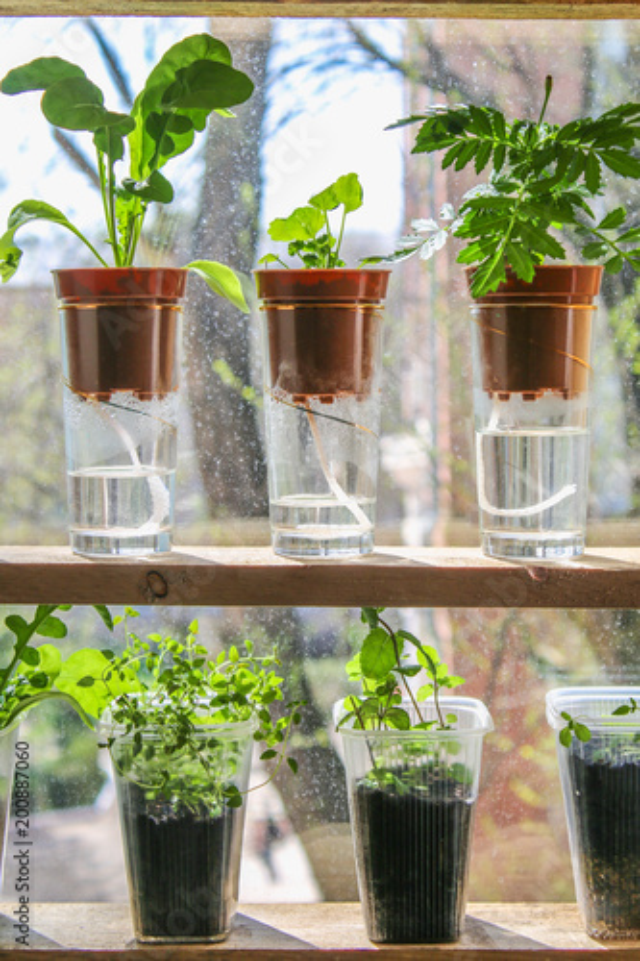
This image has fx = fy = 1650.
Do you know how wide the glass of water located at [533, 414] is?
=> About 6.0 cm.
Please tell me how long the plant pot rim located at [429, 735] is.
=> About 8.6 cm.
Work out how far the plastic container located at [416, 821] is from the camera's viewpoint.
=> About 88.0 cm.
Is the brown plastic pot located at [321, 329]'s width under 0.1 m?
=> Yes.
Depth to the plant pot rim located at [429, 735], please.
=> About 89.0 cm.
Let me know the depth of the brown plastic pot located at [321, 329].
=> About 86.8 cm.
